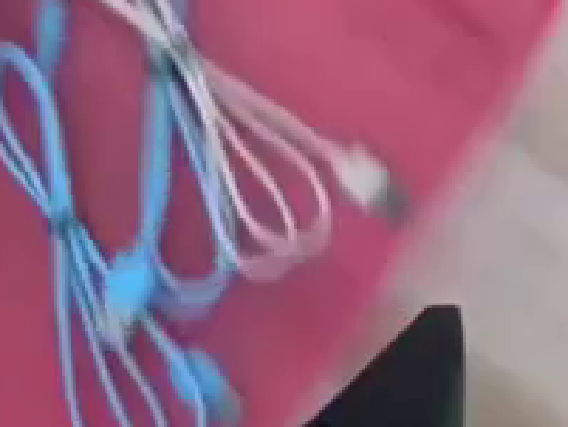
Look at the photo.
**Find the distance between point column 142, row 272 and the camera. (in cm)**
34.5 cm

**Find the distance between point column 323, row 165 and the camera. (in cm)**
34.2 cm

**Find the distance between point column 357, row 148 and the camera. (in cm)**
34.2 cm

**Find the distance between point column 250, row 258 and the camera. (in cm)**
34.2 cm

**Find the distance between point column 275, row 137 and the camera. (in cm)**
34.5 cm

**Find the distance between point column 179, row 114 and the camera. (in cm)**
34.7 cm

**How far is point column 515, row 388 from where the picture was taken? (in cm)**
32.6 cm

